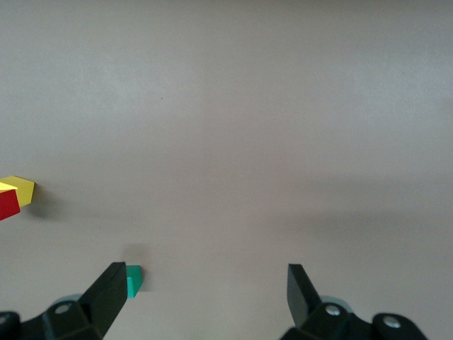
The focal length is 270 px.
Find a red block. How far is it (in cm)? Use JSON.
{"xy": [10, 208], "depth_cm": 52.6}
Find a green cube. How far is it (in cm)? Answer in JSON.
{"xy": [132, 270], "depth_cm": 59.7}
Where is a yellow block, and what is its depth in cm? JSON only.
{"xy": [24, 187], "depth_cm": 56.1}
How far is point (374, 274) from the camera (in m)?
0.604
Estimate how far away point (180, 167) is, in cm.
57.1
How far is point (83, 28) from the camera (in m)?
0.526
